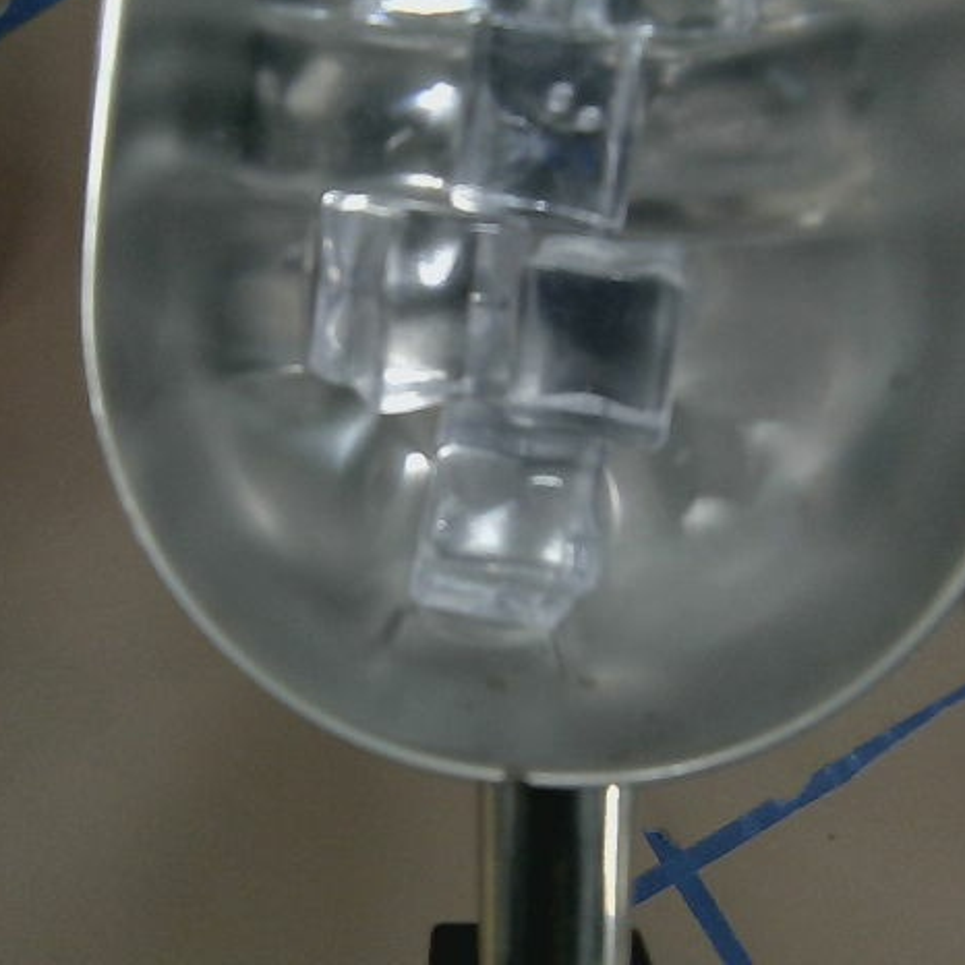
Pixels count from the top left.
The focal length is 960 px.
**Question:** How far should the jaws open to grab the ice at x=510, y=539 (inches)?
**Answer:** approx. 0.7 inches

